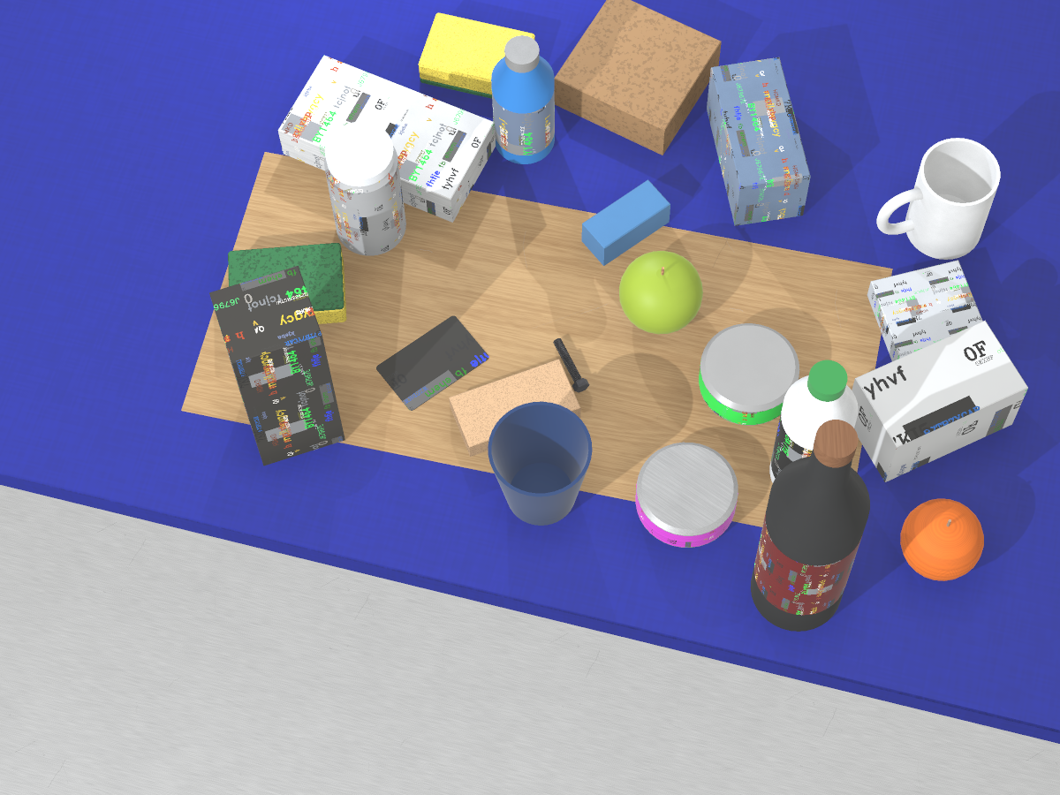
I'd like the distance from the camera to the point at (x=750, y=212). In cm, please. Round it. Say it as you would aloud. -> One hundred ninety-five centimetres.
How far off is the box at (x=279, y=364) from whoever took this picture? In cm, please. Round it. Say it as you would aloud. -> One hundred seventy-two centimetres.
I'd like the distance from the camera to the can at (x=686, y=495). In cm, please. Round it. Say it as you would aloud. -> One hundred eighty-one centimetres.
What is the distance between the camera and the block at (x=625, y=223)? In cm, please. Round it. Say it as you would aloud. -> One hundred ninety-three centimetres.
